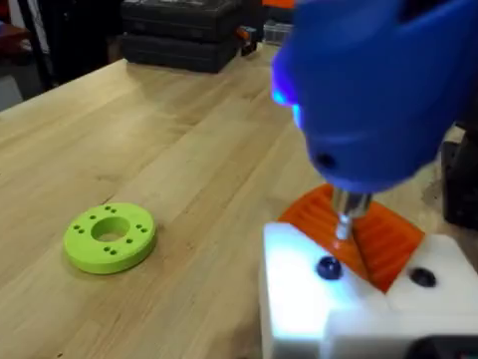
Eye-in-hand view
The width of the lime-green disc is 8.5 centimetres.
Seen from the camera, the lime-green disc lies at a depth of 38.5 centimetres.
